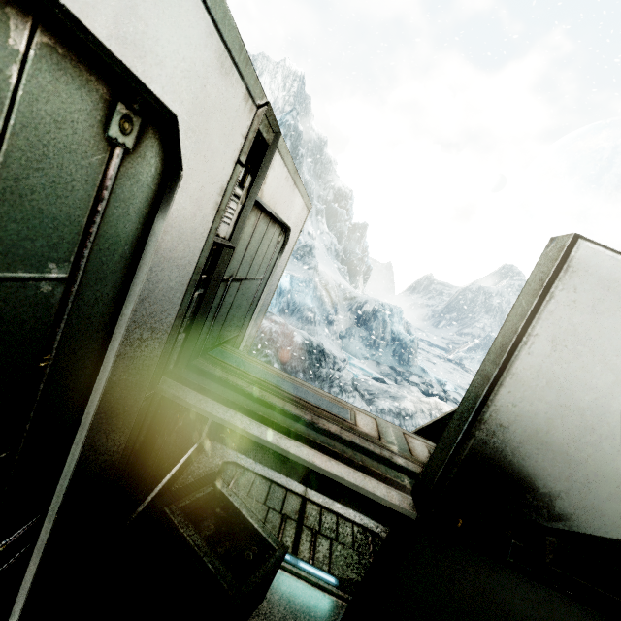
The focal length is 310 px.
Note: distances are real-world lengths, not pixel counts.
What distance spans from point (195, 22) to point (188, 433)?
8.21 ft

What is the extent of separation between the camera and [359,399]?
1365cm

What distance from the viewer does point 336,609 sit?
7.33ft

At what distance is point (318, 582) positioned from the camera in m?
2.37

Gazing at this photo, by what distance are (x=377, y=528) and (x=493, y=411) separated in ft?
8.74

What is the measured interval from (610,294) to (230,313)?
76.5 inches

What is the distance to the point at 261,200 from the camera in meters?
1.67

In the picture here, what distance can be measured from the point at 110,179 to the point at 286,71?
2008 inches

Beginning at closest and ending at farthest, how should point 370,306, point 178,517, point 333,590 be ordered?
point 178,517 → point 333,590 → point 370,306

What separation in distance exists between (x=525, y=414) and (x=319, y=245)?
123 ft

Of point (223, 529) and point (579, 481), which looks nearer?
point (579, 481)

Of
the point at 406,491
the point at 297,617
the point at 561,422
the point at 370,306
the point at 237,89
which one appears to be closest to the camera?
the point at 237,89

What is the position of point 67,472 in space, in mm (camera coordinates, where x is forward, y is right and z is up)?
(1082, -847, -563)

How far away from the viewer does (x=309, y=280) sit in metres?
23.7

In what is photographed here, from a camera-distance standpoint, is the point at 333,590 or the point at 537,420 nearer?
the point at 537,420

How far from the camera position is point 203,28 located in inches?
30.2

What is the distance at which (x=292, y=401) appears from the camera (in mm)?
1893

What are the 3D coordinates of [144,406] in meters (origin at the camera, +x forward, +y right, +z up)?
(1.40, -0.75, -0.43)

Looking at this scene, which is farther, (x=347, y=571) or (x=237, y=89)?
(x=347, y=571)

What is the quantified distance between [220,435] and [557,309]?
126 inches

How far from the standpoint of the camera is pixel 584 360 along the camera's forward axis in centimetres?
123

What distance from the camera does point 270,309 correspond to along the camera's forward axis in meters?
21.5

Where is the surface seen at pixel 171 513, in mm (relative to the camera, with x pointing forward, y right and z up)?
(1901, -853, -1245)
